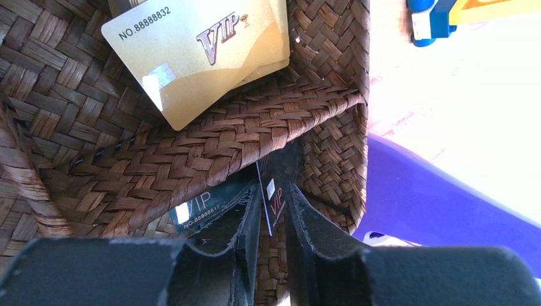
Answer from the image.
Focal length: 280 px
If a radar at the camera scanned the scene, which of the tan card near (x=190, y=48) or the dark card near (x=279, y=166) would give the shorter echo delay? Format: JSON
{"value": "the tan card"}
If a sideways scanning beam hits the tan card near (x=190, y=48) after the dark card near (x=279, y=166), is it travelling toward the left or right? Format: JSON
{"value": "left"}
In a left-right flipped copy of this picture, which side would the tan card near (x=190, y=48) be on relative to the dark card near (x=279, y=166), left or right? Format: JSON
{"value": "right"}
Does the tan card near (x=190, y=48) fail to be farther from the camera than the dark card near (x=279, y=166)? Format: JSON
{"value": "yes"}
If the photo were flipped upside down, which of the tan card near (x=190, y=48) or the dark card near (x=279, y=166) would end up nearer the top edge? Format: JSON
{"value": "the dark card"}
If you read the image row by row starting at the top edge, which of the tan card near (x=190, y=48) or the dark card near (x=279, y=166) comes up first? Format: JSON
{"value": "the tan card"}
